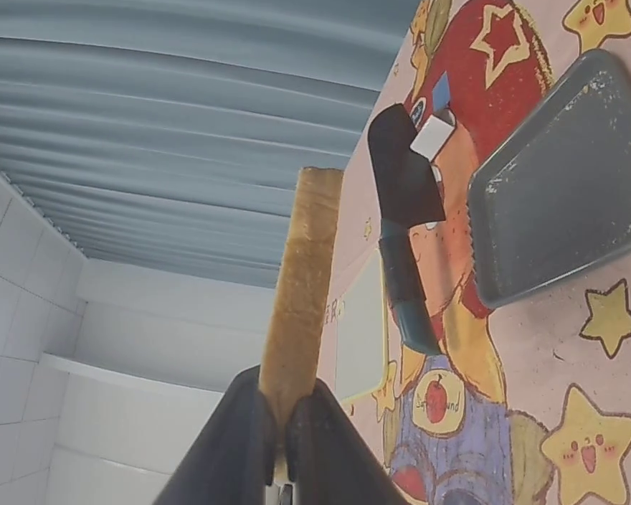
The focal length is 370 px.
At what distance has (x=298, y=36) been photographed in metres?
1.05

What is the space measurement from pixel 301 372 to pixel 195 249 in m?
3.20

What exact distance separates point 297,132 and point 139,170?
98.7 centimetres

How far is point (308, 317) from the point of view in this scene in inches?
3.41

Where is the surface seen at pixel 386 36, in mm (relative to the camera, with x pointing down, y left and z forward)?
(-647, -229, 1002)

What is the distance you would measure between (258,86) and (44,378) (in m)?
3.67

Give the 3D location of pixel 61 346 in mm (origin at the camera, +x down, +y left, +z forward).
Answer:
(1095, 2649, 3446)

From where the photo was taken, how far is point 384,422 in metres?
0.43

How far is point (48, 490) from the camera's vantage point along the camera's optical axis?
10.628 ft

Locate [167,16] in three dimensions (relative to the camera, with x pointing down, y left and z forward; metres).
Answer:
(-0.749, 0.475, 0.980)

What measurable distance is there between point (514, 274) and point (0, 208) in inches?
123.04

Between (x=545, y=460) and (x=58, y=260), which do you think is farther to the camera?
(x=58, y=260)

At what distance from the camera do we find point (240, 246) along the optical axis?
2.91m

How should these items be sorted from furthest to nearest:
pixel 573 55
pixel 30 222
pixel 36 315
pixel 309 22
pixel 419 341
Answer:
1. pixel 36 315
2. pixel 30 222
3. pixel 309 22
4. pixel 419 341
5. pixel 573 55

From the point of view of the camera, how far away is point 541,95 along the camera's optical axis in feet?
0.71

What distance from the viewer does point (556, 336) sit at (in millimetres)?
196

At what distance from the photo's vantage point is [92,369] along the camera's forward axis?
313.7cm

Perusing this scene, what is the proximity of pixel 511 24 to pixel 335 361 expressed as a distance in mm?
614

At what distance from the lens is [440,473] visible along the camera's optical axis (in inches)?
11.45

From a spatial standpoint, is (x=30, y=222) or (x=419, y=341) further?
(x=30, y=222)

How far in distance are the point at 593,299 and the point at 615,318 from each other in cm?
1.8

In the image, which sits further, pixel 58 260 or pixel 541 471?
pixel 58 260

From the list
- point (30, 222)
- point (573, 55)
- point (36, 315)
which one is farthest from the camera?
point (36, 315)
